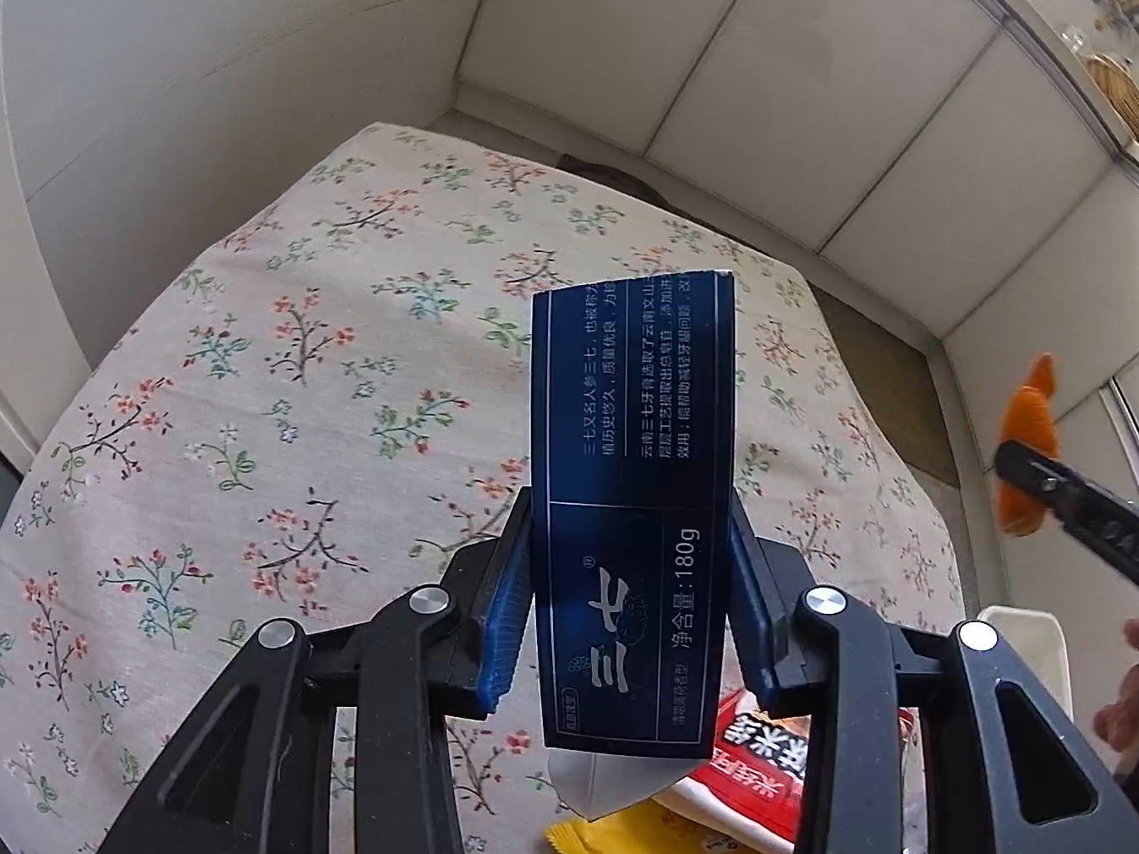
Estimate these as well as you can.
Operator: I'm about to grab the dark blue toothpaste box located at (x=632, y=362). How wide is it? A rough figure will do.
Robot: 39 millimeters
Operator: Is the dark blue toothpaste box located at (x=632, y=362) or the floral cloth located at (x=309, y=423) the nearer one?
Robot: The dark blue toothpaste box
